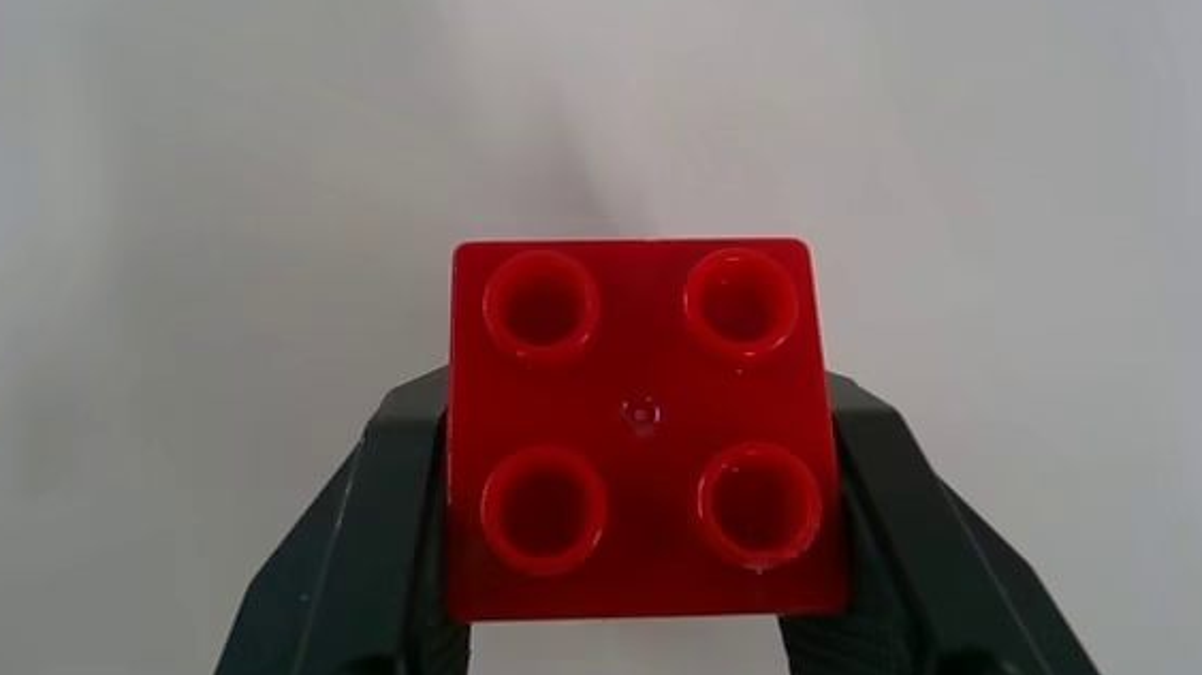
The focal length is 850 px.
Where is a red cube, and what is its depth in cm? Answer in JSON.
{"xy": [643, 451], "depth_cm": 7.0}
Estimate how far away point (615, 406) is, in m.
0.071
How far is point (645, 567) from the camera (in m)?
0.068
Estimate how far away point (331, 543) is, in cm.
6.5
